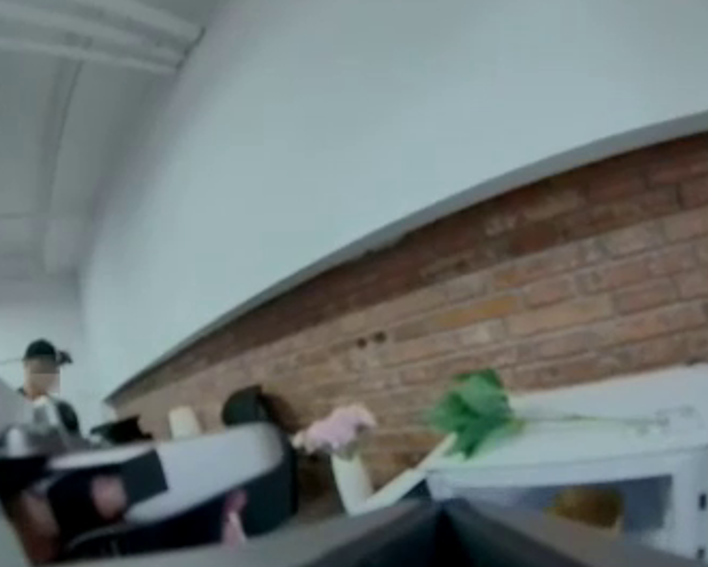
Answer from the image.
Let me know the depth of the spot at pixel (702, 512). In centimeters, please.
14.6 centimeters
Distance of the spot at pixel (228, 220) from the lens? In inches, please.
43.9 inches
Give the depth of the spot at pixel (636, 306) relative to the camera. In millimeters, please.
461 millimeters
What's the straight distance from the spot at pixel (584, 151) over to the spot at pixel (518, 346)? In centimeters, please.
41.0 centimeters
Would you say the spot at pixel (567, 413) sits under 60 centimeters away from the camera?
yes
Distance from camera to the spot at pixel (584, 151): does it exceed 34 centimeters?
yes
